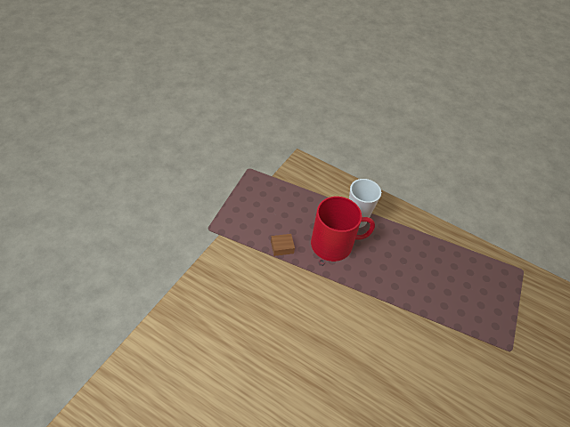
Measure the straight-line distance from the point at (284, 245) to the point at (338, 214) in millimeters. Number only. 134
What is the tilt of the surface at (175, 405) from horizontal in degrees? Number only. 0
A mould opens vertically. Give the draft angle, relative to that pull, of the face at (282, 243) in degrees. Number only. 90
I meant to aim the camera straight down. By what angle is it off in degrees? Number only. 38
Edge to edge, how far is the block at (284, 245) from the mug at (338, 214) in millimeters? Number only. 41
